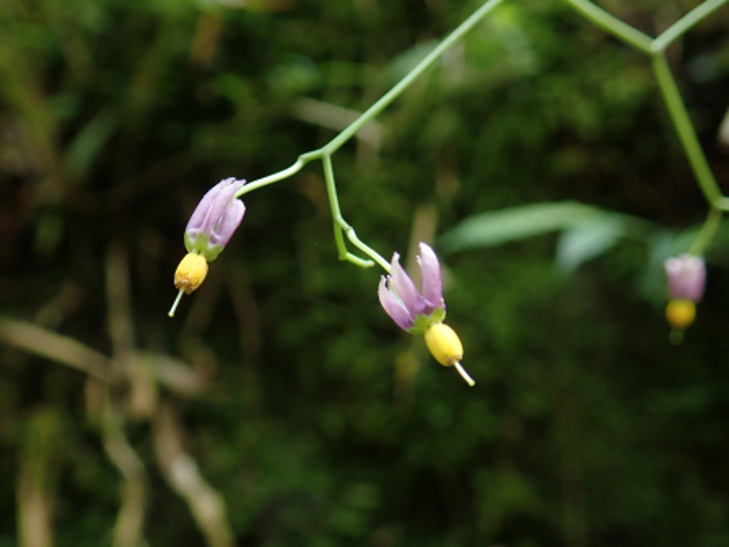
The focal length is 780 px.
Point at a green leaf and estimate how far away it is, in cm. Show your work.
Location: (515, 225)
Edges: (438, 241), (601, 210)
Size in pixels = sqrt((601 - 438)**2 + (241 - 210)**2) = 166 px
Physical size ~ 2.4 cm
Distance from the camera = focal length * physical size / size in pixels = 780 * 2.4 / 166 = 11.3 cm
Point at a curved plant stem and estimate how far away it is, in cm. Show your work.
Location: (685, 129)
Edges: (654, 54), (713, 204)
Size in pixels = sqrt((713 - 654)**2 + (204 - 54)**2) = 161 px
Physical size ~ 1.8 cm
Distance from the camera = focal length * physical size / size in pixels = 780 * 1.8 / 161 = 8.7 cm
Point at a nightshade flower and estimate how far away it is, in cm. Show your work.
Location: (422, 308)
Edges: (394, 254), (469, 385)
Size in pixels = sqrt((469 - 394)**2 + (385 - 254)**2) = 151 px
Physical size ~ 1.4 cm
Distance from the camera = focal length * physical size / size in pixels = 780 * 1.4 / 151 = 7.2 cm
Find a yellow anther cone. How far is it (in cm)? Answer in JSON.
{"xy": [446, 349], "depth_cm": 7.3}
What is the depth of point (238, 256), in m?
0.141
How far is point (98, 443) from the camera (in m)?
0.135
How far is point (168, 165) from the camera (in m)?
0.139
